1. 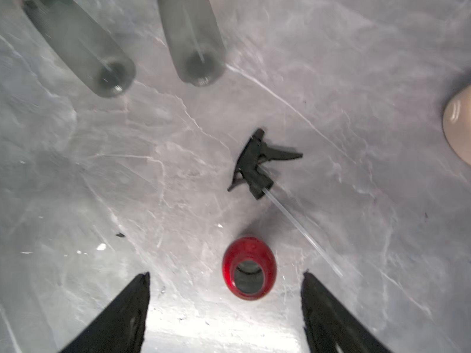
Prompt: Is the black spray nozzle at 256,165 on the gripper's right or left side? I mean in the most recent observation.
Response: Right.

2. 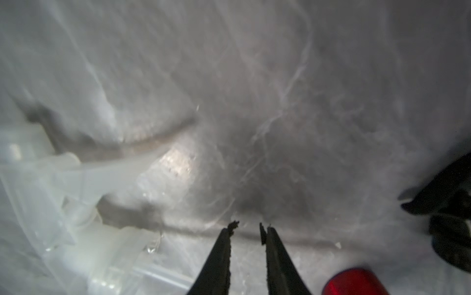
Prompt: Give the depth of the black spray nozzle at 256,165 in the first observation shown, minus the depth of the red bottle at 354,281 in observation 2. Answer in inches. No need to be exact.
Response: 6 inches.

